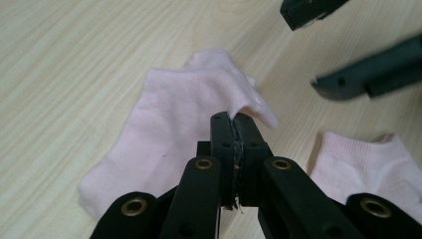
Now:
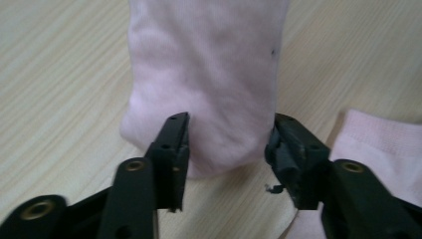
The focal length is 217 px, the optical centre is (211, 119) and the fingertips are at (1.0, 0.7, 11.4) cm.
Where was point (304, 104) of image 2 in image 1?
[288, 127]
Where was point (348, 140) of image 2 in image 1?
[327, 159]
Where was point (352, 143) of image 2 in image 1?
[330, 161]
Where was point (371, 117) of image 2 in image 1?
[344, 138]
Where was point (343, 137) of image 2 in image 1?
[323, 157]
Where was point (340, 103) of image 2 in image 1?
[317, 124]
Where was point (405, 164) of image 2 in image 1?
[371, 176]
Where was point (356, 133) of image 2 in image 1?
[333, 153]
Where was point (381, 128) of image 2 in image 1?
[352, 148]
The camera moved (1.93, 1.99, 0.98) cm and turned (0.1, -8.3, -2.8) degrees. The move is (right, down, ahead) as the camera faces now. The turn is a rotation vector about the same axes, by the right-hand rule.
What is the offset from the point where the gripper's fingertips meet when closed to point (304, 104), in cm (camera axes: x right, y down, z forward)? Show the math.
Same point in image 1: (288, 127)
Lens distortion: small
Without the rotation = (288, 127) rotated by (-0.1, 8.3, 2.8) degrees = (325, 133)
Disparity in y = 133 − 104 = 29 px
Pixels from centre = 133 − 119 = 14 px
Depth = (focal length × move down − pixels from centre × move ahead) ÷ disparity = (217 × 1.99 − 14 × 0.98) ÷ 29 = (431.83 − 13.72) ÷ 29 = 418.11 ÷ 29 = 14.4 cm
Right of the camera = (x − centre x) × depth ÷ focal length = (304 − 211) × 14.4 ÷ 217 = 6.2 cm
Down from the camera = (y − centre y) × depth ÷ focal length = (104 − 119) × 14.4 ÷ 217 = -1.0 cm
Offset = (right, down, depth) − fingertips = (6.2, -1.0, 14.4) − (1.0, 0.7, 11.4) = (5.2, -1.7, 3.0) cm
Between the fingers? no
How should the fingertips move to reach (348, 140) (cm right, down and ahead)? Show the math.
Same point in image 1: (327, 159)
Lens distortion: small
Without the rotation = (327, 159) rotated by (-0.1, 8.3, 2.8) degrees = (369, 170)
Disparity in y = 170 − 140 = 30 px
Pixels from centre = 170 − 119 = 51 px
Depth = (focal length × move down − pixels from centre × move ahead) ÷ disparity = (217 × 1.99 − 51 × 0.98) ÷ 30 = (431.83 − 49.98) ÷ 30 = 381.85 ÷ 30 = 12.7 cm
Right of the camera = (x − centre x) × depth ÷ focal length = (348 − 211) × 12.7 ÷ 217 = 8.0 cm
Down from the camera = (y − centre y) × depth ÷ focal length = (140 − 119) × 12.7 ÷ 217 = 1.2 cm
Offset = (right, down, depth) − fingertips = (8.0, 1.2, 12.7) − (1.0, 0.7, 11.4) = (7.0, 0.5, 1.3) cm
Between the fingers? no
